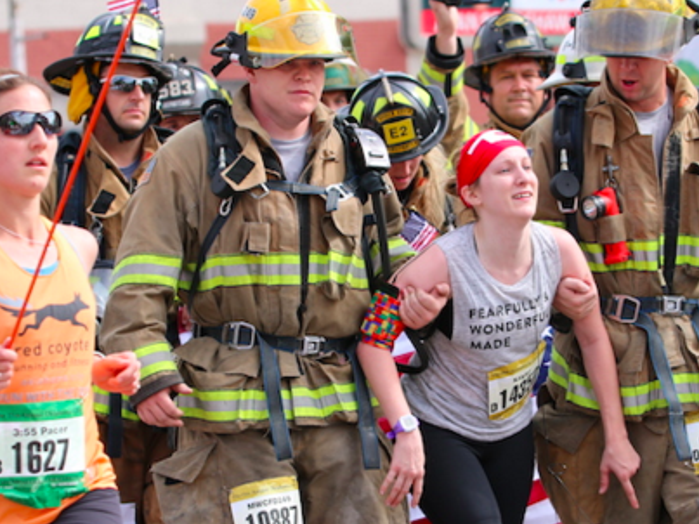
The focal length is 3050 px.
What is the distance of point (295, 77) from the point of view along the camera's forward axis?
10.2 meters

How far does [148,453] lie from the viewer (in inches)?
495

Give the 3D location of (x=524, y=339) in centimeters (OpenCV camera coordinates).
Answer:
(61, 27, 1063)

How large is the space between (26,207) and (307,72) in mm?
1542

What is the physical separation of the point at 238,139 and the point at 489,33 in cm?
585

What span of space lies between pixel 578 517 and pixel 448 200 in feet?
8.86

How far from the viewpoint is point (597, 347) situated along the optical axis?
35.6ft

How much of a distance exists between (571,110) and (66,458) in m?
3.59

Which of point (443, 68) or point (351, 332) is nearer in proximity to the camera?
point (351, 332)

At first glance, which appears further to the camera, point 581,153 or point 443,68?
point 443,68

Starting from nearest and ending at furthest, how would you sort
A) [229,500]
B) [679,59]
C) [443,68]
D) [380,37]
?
[229,500], [443,68], [679,59], [380,37]

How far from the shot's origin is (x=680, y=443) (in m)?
10.9

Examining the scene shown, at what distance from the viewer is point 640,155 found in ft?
36.9

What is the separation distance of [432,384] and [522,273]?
1.71 feet

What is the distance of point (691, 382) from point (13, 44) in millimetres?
42450

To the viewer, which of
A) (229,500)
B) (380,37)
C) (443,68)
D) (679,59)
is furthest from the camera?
(380,37)

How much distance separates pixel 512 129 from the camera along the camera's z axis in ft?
51.0

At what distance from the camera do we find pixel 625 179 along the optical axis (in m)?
11.3

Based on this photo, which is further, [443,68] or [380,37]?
[380,37]

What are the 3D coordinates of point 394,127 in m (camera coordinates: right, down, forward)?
(0.18, -0.55, 12.46)

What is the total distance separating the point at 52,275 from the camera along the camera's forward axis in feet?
29.0

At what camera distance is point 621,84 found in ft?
37.3

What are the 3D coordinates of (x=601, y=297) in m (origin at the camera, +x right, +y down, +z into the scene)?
(0.93, 0.13, 11.33)
